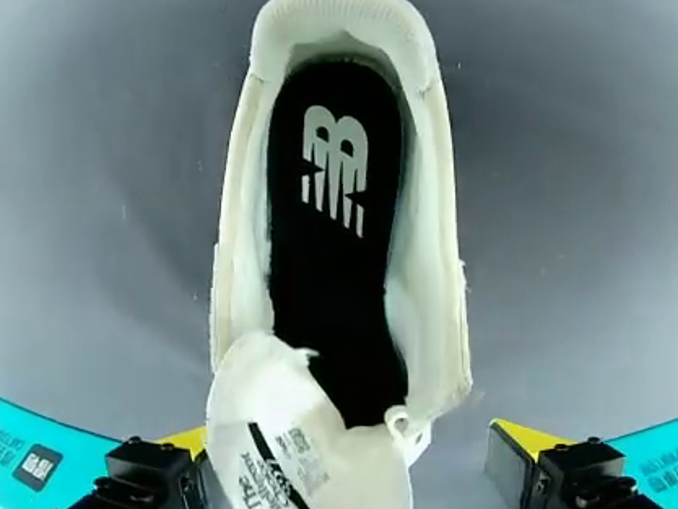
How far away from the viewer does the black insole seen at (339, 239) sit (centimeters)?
About 15.9 cm.
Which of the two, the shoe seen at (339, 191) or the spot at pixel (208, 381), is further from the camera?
That's the spot at pixel (208, 381).
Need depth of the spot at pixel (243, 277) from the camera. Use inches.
Depth: 4.5 in.
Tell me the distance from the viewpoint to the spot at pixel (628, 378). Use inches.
Its depth is about 8.6 in.
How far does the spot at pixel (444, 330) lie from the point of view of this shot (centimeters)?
Roughly 10.0 cm.
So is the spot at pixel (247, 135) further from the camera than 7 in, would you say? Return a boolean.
False
